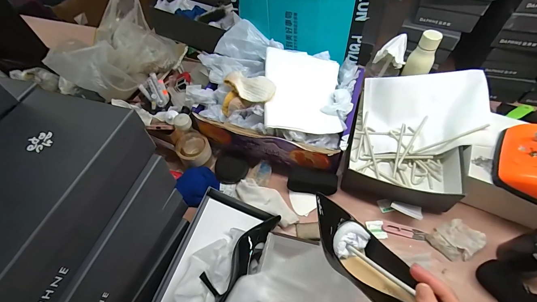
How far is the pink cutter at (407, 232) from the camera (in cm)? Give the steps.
Edges: (381, 226), (425, 237)
Actual span parallel to the image plane ≈ 10.8 cm
Span in the image = √((425 - 381)² + (237 - 226)²) = 45 px
Focal length ≈ 270 px
Distance = focal length · actual span / span in the image = 270 · 10.8 / 45 = 64.8 cm
